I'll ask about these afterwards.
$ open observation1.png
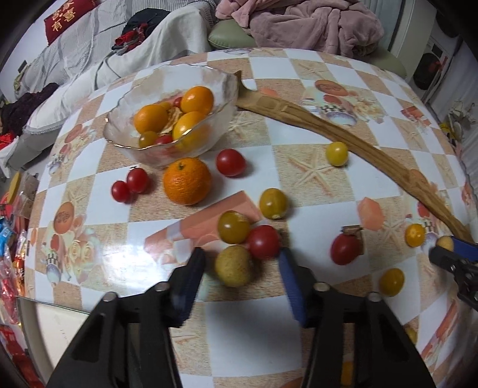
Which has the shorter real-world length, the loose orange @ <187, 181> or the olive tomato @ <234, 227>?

the olive tomato

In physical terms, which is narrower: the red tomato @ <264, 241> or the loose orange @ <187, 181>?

the red tomato

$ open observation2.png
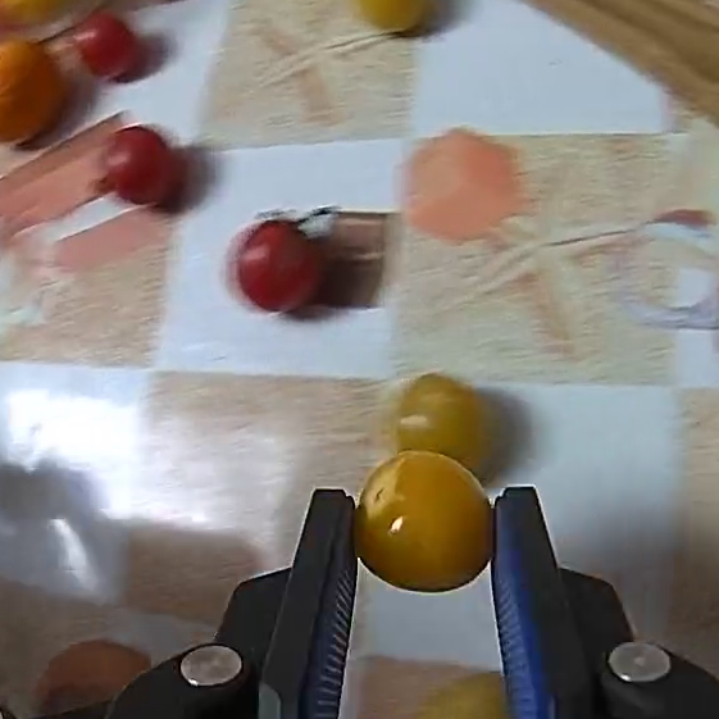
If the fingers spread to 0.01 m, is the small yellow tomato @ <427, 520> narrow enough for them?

no

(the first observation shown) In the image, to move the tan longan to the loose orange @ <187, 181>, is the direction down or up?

up

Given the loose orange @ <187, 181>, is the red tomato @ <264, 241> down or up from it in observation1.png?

down

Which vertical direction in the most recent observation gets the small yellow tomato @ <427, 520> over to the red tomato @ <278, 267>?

up

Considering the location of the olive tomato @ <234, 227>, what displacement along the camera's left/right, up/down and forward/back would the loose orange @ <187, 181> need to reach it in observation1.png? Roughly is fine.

right: 0.03 m, down: 0.03 m, back: 0.00 m

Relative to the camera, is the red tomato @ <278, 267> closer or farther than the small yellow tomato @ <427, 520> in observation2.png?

farther

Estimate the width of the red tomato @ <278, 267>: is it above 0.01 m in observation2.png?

yes

